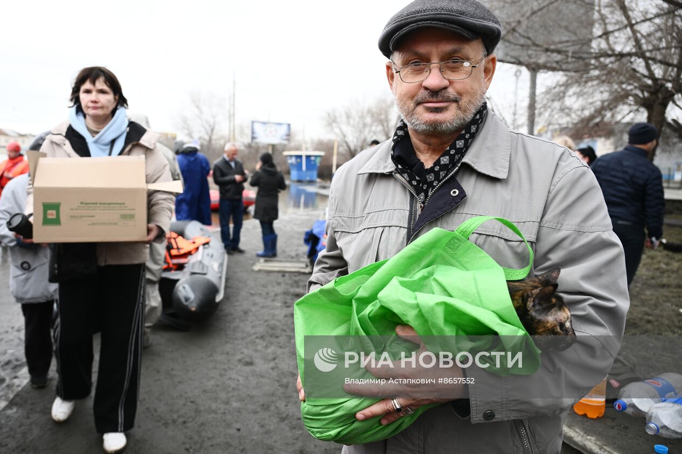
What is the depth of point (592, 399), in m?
3.150
